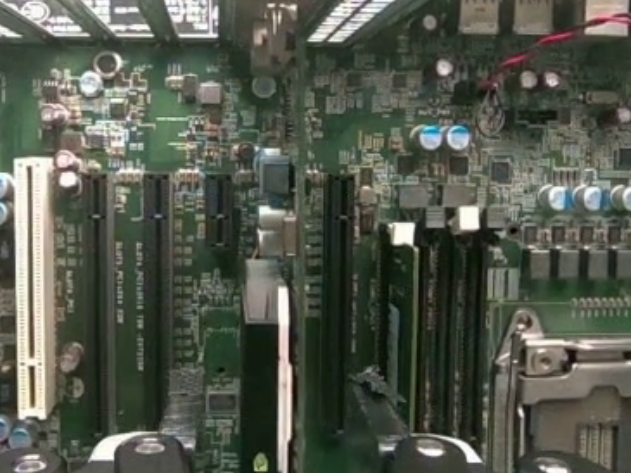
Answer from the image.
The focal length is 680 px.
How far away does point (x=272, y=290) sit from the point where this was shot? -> 17.2 centimetres
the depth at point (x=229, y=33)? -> 20.7 centimetres
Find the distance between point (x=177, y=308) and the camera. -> 23.5 centimetres
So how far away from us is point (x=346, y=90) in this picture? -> 23.3 centimetres
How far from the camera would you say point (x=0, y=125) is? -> 21.8 centimetres
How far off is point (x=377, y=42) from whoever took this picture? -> 23.2 centimetres
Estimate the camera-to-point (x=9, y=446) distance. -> 22.7 centimetres
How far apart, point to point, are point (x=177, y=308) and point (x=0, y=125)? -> 8.7 centimetres
